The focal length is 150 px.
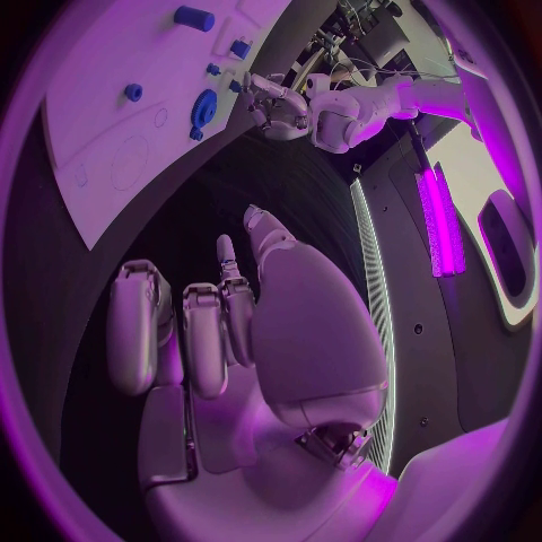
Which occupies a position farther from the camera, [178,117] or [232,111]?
[232,111]

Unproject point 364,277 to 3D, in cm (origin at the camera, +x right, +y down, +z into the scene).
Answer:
(101.2, 5.5, 140.2)

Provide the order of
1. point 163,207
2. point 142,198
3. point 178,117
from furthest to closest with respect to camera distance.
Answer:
point 163,207 > point 142,198 > point 178,117

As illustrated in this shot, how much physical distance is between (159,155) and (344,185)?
8.294 ft

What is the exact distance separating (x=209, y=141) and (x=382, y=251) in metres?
1.701

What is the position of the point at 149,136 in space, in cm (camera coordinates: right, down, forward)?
(-15.4, -14.1, 13.3)

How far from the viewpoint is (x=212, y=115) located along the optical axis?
0.217m

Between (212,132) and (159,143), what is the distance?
190mm

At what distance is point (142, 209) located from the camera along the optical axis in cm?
22.2

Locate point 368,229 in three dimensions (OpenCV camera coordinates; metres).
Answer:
(1.235, -0.399, 1.587)

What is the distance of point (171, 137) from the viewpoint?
0.177 m

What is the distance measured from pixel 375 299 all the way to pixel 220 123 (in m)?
1.542

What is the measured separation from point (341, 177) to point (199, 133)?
2.536 m

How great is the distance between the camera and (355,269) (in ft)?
4.391

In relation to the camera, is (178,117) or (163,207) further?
(163,207)

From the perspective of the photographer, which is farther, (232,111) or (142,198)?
(232,111)

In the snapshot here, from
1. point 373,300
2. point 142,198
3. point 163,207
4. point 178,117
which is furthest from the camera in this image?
point 373,300

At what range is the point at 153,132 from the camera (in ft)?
0.443

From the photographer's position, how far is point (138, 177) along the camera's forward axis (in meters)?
0.157

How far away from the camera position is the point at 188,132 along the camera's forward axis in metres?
0.211

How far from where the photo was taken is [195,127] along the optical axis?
21.0 cm

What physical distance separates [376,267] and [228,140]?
1569mm

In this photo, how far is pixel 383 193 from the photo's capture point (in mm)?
1548
